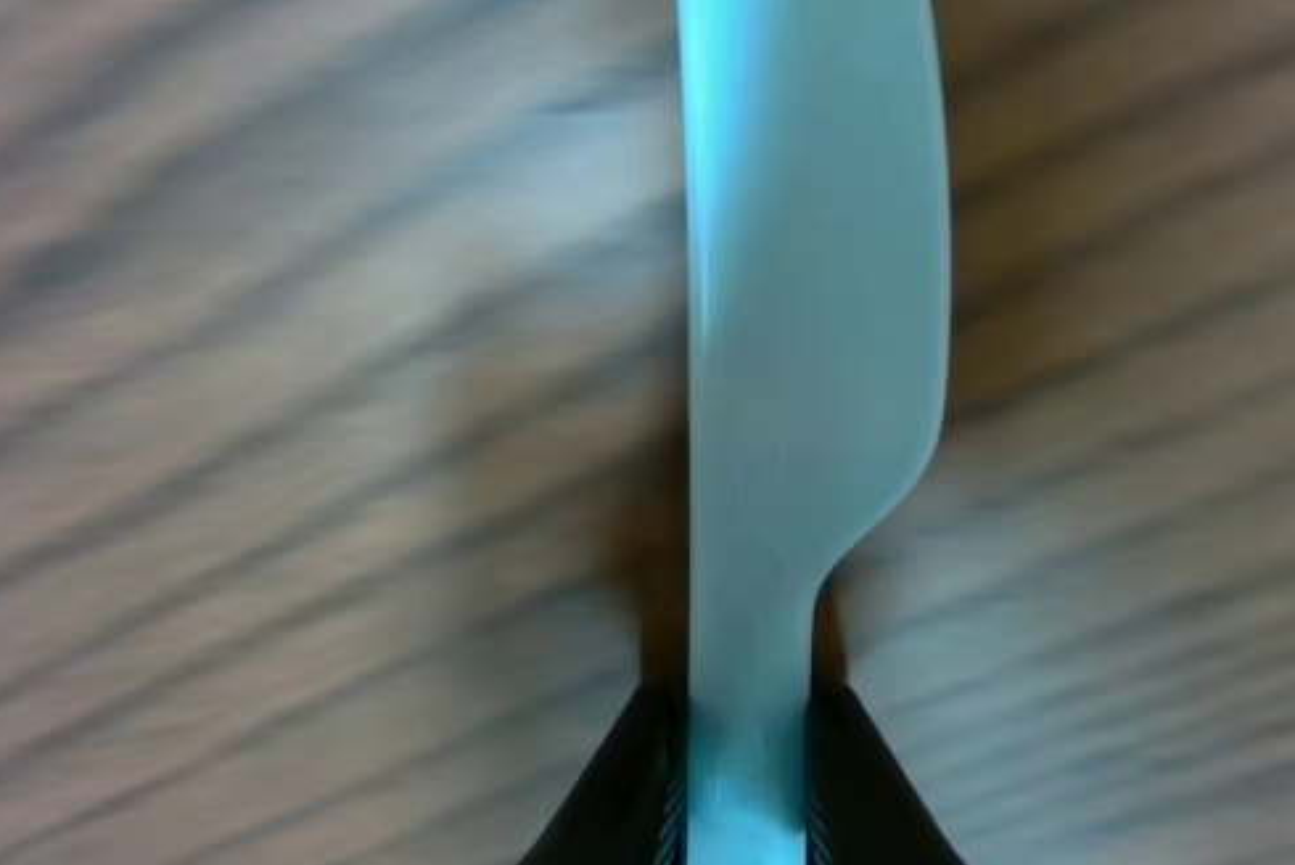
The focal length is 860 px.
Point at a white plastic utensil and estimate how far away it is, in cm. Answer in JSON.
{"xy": [810, 38], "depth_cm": 6.6}
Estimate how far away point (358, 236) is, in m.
0.076
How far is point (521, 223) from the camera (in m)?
0.075
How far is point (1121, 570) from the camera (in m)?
0.088
